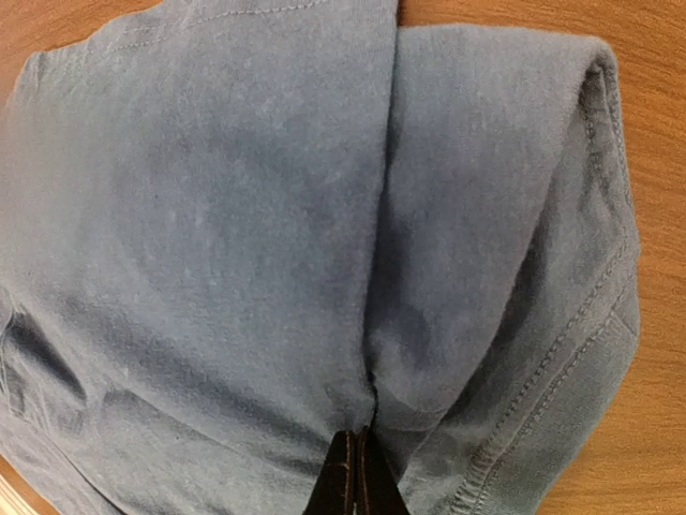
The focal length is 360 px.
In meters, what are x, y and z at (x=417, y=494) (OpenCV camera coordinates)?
(0.021, 0.074, 0.095)

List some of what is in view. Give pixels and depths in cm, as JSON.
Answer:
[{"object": "t-shirt", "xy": [214, 215], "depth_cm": 9.9}]

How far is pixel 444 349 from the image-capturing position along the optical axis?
0.279ft

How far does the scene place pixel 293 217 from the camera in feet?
0.306

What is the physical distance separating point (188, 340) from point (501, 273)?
93mm

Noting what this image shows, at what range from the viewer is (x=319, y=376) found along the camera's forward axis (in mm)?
95

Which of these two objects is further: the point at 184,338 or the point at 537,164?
the point at 184,338

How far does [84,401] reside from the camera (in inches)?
5.14

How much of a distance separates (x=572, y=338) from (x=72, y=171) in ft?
0.604

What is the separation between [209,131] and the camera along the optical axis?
9.7 centimetres

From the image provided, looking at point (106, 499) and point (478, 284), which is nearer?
point (478, 284)

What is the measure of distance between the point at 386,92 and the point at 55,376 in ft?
0.623

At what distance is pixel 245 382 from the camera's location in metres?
0.101

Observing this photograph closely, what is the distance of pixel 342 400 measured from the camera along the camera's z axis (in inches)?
3.73

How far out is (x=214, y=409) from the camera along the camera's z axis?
106 millimetres

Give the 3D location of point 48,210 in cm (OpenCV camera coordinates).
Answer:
(-13.3, -2.0, 12.2)

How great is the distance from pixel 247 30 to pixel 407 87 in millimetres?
52

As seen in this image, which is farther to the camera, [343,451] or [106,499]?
[106,499]
